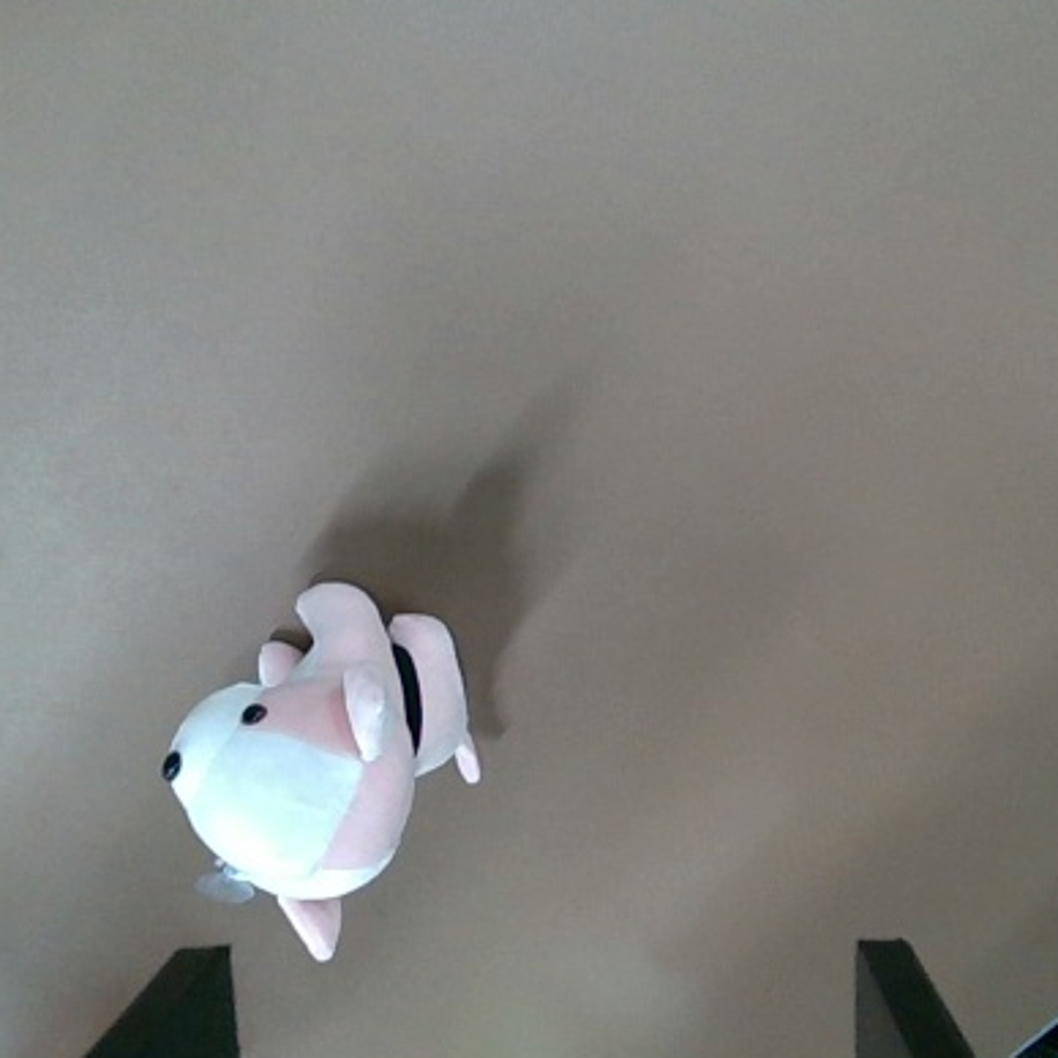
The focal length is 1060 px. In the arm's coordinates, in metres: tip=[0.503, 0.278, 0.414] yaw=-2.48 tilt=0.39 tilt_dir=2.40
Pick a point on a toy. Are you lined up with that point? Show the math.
Toy: at (290, 767)
Going straight down, the gripper lands at: (525, 302)
Offset right in the image ≈ -0.112 m
Offset up in the image ≈ -0.163 m
Image right, in the arm's axes = (cos(yaw), sin(yaw)) = (cos(-2.48), sin(-2.48)) = (-0.789, -0.614)
Image up, in the arm's axes = (-sin(yaw), cos(yaw)) = (0.614, -0.789)
Move = offset right × image right + offset up × image up = -0.112 × (-0.789, -0.614) + (-0.163) × (0.614, -0.789) = (-0.012, 0.197) m
New position = tip + move = (0.503, 0.278) + (-0.012, 0.197) = (0.491, 0.475) m
Length of the move = √((-0.012)² + 0.197²) = 0.197 m
Lined up (within 0.02 m)? 0.197 ≥ 0.02, so no
